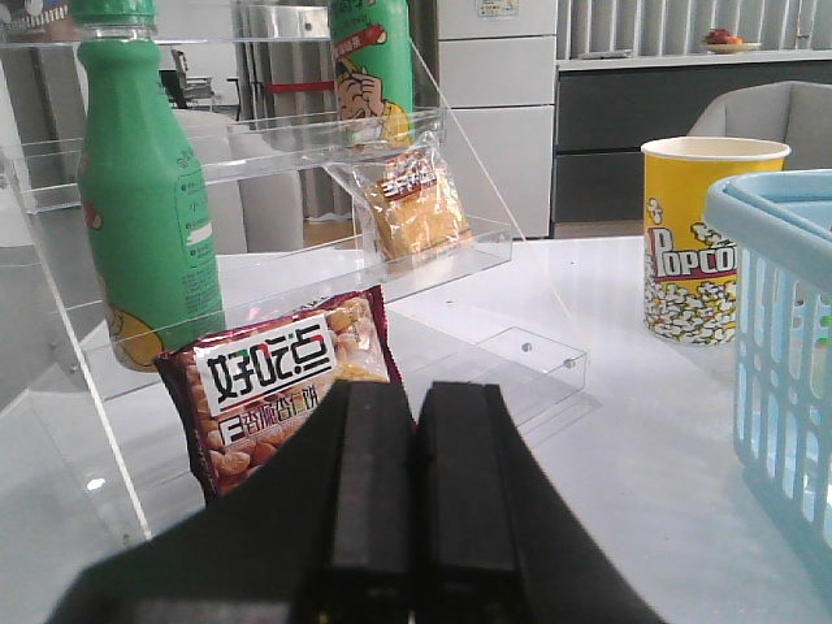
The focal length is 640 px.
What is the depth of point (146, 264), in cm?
35.1
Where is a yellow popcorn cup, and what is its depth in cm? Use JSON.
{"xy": [689, 260], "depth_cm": 56.5}
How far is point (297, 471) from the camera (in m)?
0.087
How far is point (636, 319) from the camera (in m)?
0.659
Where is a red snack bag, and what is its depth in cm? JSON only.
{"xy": [247, 384], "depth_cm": 35.0}
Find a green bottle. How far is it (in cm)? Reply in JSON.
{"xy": [139, 169], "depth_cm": 33.7}
